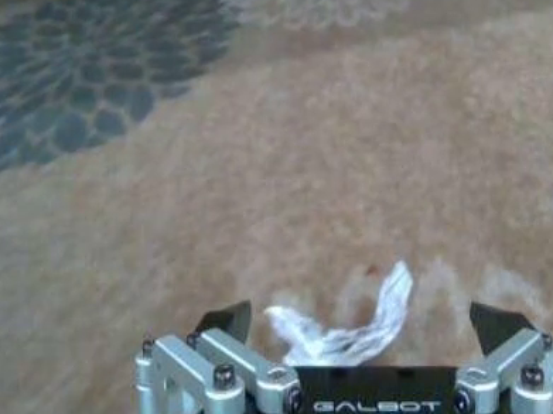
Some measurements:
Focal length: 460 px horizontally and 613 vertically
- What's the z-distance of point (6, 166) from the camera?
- 44.3 cm
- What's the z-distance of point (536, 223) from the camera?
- 28.2 cm
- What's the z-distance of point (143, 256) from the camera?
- 33.6 cm
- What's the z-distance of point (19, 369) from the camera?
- 29.7 cm
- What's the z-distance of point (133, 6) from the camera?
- 64.0 cm
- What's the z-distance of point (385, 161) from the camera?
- 34.9 cm
